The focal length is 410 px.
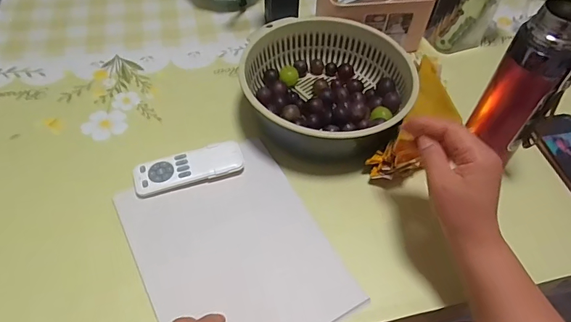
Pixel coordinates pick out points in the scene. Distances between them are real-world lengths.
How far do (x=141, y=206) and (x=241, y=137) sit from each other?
0.152 m

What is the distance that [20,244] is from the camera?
449 millimetres

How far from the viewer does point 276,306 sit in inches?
16.40

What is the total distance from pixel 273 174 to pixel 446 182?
21.5 cm

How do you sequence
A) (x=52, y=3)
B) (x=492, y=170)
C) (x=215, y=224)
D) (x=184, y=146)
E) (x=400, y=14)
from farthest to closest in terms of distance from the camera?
(x=52, y=3), (x=400, y=14), (x=184, y=146), (x=215, y=224), (x=492, y=170)

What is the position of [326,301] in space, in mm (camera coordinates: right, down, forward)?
(42, 141, 421)

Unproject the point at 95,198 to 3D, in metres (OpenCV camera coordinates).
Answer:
(-0.222, 0.044, 0.496)

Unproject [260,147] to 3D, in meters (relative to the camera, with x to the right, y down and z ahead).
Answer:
(-0.031, -0.017, 0.535)

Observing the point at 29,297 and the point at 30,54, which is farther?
the point at 30,54

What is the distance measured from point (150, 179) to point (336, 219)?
0.722 ft

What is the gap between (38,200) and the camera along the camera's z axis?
481mm

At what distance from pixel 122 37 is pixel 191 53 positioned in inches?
4.66

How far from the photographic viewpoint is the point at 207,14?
0.723 m

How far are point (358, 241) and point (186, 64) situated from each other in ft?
1.250

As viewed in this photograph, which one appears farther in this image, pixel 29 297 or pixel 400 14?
pixel 400 14

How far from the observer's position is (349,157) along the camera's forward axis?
52.5cm

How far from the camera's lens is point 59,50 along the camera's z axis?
0.645m

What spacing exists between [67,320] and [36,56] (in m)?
0.410

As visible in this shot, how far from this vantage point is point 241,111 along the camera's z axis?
57.9 centimetres

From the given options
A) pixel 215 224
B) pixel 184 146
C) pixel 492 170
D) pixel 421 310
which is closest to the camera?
pixel 492 170

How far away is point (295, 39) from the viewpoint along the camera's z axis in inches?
24.06

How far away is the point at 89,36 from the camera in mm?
669

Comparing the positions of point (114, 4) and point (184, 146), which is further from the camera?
point (114, 4)
